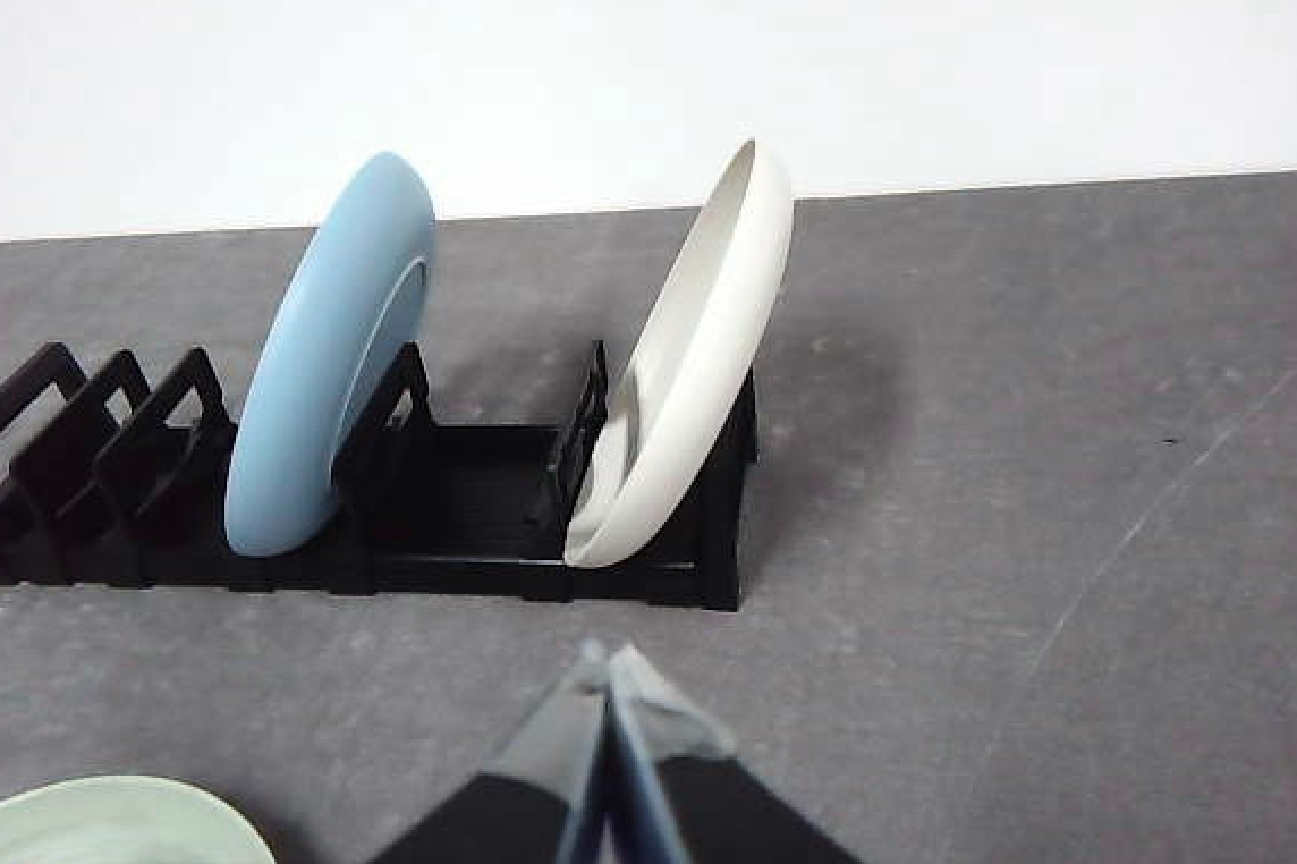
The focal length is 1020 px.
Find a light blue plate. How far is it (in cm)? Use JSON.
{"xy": [352, 305], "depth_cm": 40.2}
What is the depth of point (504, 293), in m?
0.717
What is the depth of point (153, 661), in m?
0.488
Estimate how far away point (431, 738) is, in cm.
43.0
